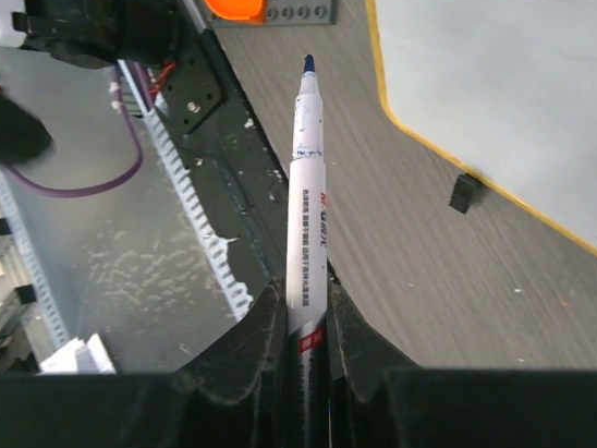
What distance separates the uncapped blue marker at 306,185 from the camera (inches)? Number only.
5.0
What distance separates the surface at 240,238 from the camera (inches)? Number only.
17.9
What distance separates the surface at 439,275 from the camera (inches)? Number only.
13.6
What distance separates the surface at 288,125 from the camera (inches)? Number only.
16.1
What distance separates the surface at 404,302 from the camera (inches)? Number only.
14.4
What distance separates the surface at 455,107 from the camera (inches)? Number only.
9.8
